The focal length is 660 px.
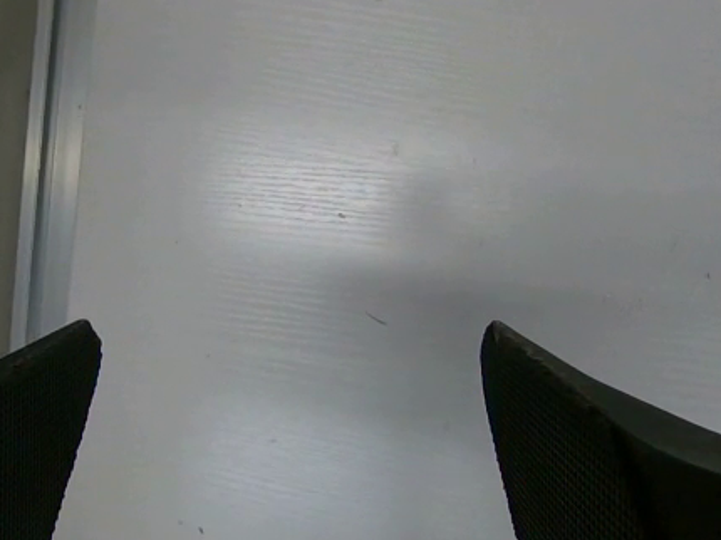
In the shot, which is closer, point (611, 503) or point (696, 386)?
point (611, 503)

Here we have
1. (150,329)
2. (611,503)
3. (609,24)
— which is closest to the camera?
(611,503)

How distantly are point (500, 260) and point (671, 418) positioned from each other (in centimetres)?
25.5

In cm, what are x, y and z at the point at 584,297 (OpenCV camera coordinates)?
(11.3, 1.4, 34.2)

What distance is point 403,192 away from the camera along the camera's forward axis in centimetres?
34.5

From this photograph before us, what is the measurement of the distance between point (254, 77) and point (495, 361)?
25.6 centimetres

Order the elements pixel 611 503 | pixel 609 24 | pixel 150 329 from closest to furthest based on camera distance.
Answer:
1. pixel 611 503
2. pixel 609 24
3. pixel 150 329

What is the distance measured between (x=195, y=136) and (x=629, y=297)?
0.790 feet

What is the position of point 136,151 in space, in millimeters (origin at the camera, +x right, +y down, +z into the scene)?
(-124, -65, 354)

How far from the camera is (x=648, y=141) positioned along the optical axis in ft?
1.094

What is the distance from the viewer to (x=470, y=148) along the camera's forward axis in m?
0.341

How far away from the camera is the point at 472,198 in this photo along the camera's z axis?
1.124 ft

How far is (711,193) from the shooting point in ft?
1.093

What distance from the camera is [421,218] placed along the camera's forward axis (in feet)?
1.134

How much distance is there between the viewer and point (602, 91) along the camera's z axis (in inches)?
13.11

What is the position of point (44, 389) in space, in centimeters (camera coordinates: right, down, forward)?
(-5.7, 2.2, 11.5)

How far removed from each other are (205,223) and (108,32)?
119mm

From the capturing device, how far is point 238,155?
35.0cm

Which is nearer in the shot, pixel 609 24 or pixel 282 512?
pixel 609 24

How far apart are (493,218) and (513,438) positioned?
22.8cm

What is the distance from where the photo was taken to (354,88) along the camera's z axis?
343 millimetres
